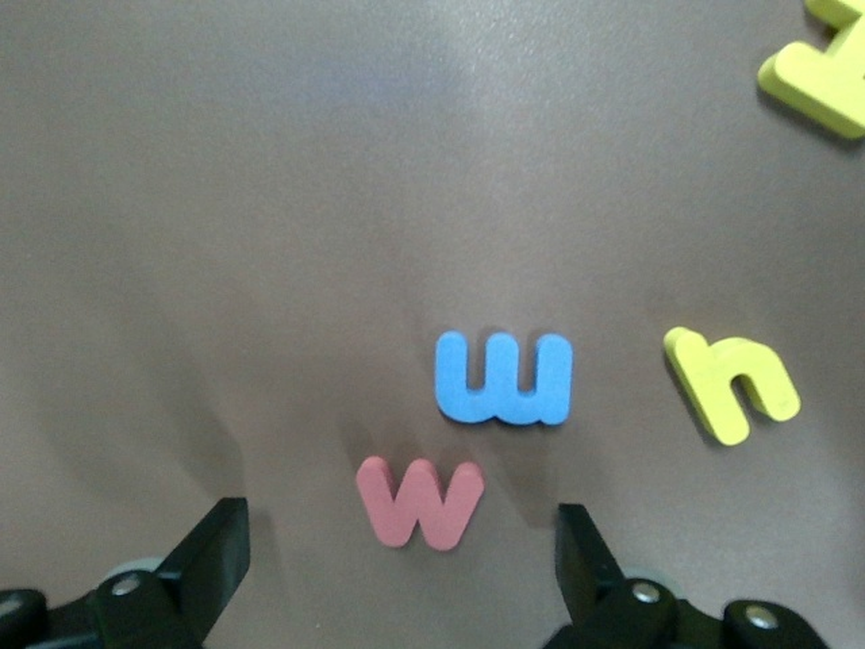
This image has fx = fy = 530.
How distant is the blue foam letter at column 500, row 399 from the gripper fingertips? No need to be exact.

6 cm

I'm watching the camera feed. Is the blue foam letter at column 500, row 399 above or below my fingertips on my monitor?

above

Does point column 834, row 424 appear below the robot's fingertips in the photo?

no

